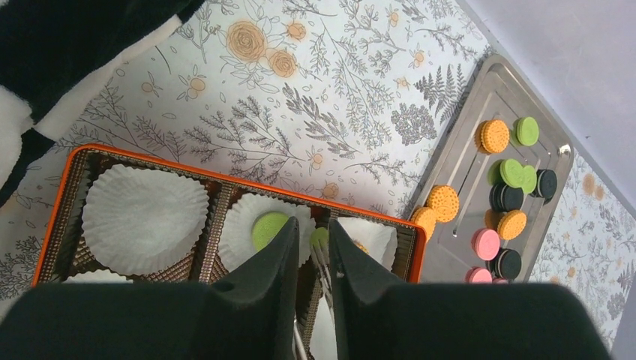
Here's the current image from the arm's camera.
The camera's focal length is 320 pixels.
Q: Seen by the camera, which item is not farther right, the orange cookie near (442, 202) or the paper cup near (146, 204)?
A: the paper cup
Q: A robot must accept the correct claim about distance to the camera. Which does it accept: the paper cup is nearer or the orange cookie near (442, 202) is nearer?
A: the paper cup is nearer
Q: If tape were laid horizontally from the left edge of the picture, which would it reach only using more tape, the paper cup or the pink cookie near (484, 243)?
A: the pink cookie
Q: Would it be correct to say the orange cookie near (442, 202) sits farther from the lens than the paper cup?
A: yes
